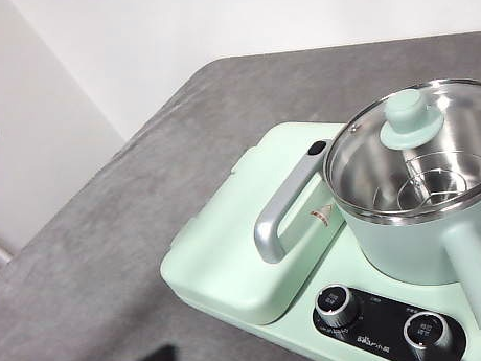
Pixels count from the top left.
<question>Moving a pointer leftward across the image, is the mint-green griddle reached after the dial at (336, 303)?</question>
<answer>yes</answer>
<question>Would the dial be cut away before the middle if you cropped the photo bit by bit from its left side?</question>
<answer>no</answer>
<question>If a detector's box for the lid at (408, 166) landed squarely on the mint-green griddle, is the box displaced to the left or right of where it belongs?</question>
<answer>left</answer>
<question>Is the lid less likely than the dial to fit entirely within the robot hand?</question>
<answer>yes</answer>
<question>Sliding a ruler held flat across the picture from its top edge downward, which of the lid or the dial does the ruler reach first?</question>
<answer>the lid</answer>
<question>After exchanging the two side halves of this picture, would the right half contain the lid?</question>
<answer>no</answer>
